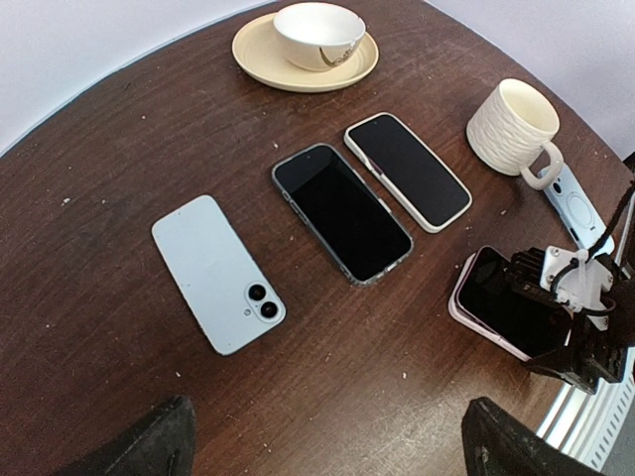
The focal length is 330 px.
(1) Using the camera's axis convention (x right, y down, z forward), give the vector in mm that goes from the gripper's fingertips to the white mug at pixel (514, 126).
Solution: 208, -188, 222
